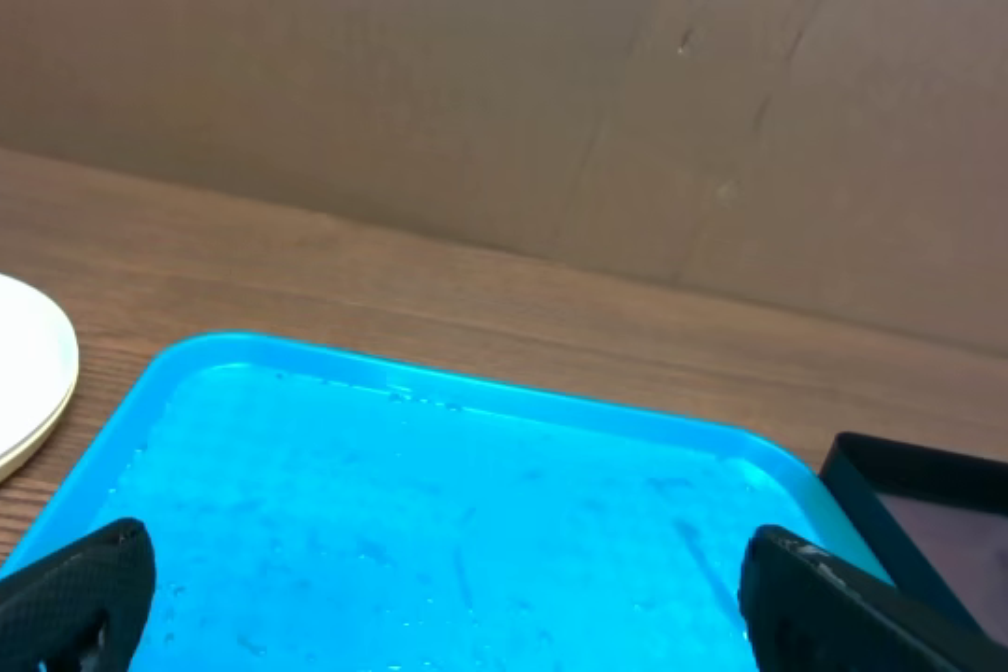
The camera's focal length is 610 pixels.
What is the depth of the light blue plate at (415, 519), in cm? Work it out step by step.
Physical span: about 41.8 cm
Edges: (51, 503), (833, 503)
Span in pixels = 833 - 51 = 782 px
Depth = focal length * physical span / span in pixels = 610 * 41.8 / 782 = 32.6 cm
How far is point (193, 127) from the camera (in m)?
0.566
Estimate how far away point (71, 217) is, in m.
0.484
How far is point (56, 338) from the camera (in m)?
0.319
